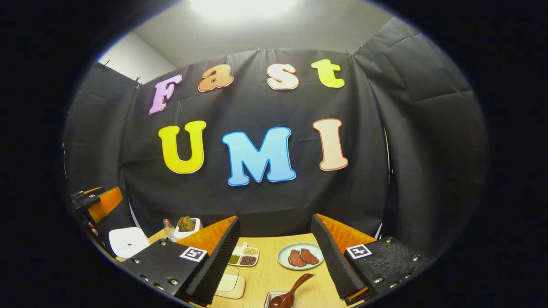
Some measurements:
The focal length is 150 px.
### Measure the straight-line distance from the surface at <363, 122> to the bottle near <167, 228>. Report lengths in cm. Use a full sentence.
The surface at <363, 122> and the bottle near <167, 228> are 117.7 cm apart.

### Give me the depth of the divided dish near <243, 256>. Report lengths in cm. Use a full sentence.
Measured from the camera, the divided dish near <243, 256> is 48.1 cm away.

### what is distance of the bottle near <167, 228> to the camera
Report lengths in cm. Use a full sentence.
Looking through the camera, the bottle near <167, 228> is about 43.6 cm away.

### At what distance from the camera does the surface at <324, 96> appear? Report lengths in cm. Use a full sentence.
The camera sees the surface at <324, 96> at a depth of 70.0 cm.

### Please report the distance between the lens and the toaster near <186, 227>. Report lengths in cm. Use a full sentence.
Measured from the camera, the toaster near <186, 227> is 47.5 cm away.

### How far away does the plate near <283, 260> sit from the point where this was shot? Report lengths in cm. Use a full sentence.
The distance from the camera to the plate near <283, 260> is 43.8 cm.

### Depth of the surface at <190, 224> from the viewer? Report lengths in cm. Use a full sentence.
The camera depth at the surface at <190, 224> is 50.1 cm.

